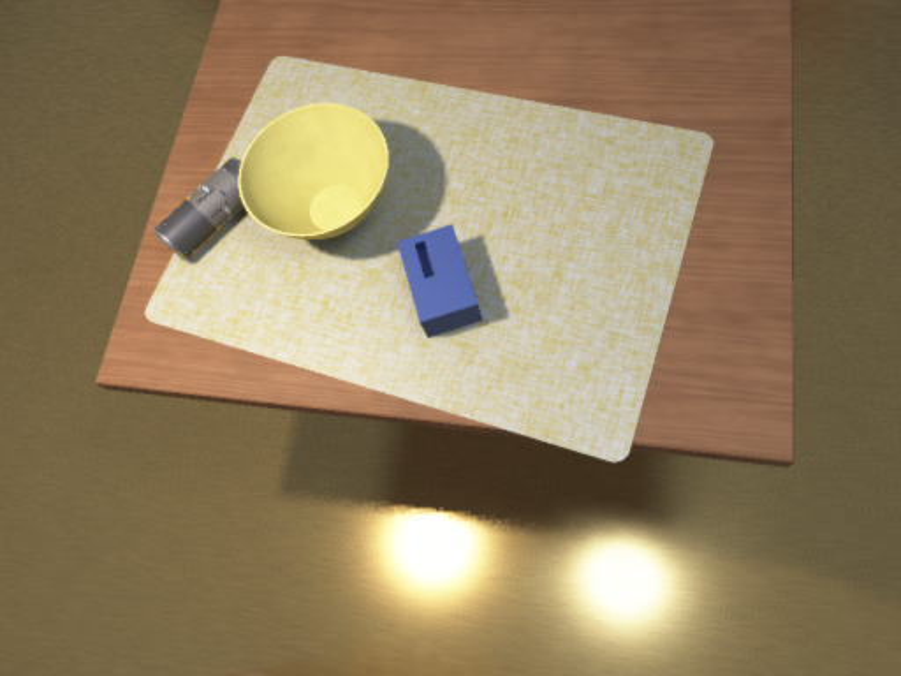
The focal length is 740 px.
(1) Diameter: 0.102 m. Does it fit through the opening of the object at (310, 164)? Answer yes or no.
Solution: yes
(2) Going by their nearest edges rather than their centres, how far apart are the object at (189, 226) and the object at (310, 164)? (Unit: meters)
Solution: 0.031
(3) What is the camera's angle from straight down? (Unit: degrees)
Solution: 23
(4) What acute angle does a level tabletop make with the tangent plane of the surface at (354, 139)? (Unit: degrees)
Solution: 60
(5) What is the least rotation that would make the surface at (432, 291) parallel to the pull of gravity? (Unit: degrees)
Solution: 90
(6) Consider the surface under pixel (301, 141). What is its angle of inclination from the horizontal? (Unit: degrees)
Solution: 60
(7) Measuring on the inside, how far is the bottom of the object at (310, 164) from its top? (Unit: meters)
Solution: 0.087
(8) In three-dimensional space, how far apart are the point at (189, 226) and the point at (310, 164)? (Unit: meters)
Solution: 0.162
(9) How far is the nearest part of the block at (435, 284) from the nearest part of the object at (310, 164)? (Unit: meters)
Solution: 0.045
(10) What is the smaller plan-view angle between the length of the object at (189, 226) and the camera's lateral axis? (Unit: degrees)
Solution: 46
